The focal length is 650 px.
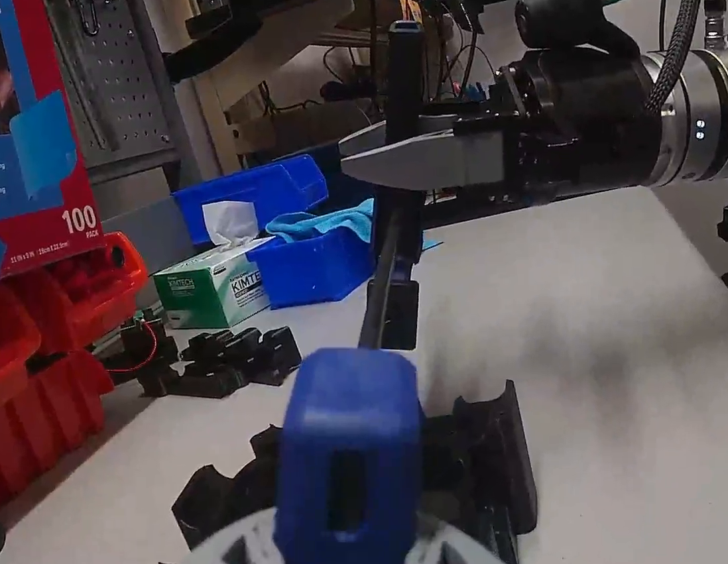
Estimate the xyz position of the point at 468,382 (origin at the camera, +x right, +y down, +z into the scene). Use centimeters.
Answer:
(7.3, 6.7, 43.4)

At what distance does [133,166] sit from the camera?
862 millimetres

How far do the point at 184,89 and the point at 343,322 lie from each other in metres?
0.786

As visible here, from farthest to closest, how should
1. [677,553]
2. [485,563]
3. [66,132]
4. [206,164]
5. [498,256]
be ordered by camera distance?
[206,164] → [498,256] → [66,132] → [677,553] → [485,563]

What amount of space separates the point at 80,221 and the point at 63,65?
0.379 meters

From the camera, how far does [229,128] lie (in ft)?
4.183

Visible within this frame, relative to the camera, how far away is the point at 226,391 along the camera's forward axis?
52.8 cm

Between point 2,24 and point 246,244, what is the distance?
0.431 metres

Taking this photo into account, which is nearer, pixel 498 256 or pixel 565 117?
pixel 565 117

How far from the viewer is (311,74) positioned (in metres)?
1.849

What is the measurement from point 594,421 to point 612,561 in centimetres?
11.6

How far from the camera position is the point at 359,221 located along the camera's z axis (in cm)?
76.1

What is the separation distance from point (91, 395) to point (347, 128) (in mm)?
1108

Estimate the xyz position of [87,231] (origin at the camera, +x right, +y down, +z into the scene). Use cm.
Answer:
(-20.5, -4.0, 47.1)

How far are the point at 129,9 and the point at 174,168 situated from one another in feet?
0.775

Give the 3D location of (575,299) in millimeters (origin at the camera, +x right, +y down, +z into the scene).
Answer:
(178, 13, 539)

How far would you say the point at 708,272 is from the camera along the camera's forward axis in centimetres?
52.1

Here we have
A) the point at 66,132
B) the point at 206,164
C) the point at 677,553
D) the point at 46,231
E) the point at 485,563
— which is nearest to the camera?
the point at 485,563

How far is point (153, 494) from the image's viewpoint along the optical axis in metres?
0.393

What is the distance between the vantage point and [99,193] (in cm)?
83.6

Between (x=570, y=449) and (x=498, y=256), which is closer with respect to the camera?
(x=570, y=449)

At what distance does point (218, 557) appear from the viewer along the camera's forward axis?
9.5 centimetres
